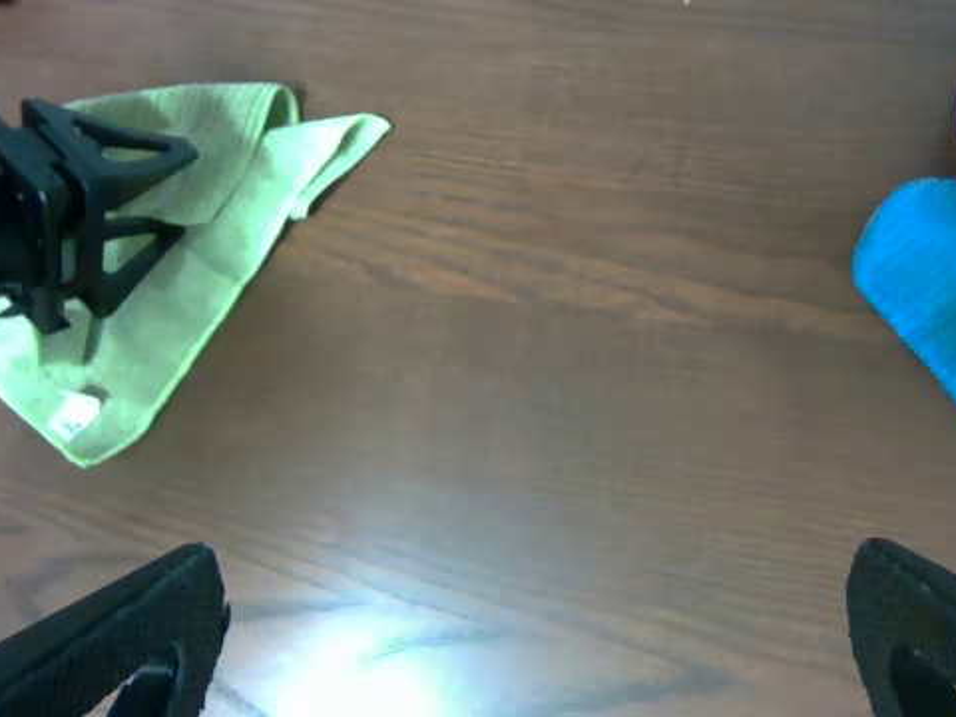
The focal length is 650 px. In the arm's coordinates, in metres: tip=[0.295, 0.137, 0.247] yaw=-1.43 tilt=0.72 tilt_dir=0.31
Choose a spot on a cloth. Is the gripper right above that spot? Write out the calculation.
Cloth: at (192, 220)
Where the gripper would land: (600, 557)
Error right in the picture: about -0.250 m
Error up in the picture: about 0.200 m
Picture right, in the arm's axes = (cos(yaw), sin(yaw)) = (cos(-1.43), sin(-1.43)) = (0.140, -0.990)
Picture up, in the arm's axes = (-sin(yaw), cos(yaw)) = (0.990, 0.140)
Move = error right * picture right + error up * picture up = -0.250 * (0.140, -0.990) + 0.200 * (0.990, 0.140) = (0.163, 0.276) m
Goal = tip + move = (0.295, 0.137) + (0.163, 0.276) = (0.458, 0.413) m
Length of the move = sqrt(0.163^2 + 0.276^2) = 0.321 m
Lined up (within 0.02 m)? 0.321 >= 0.02, so no
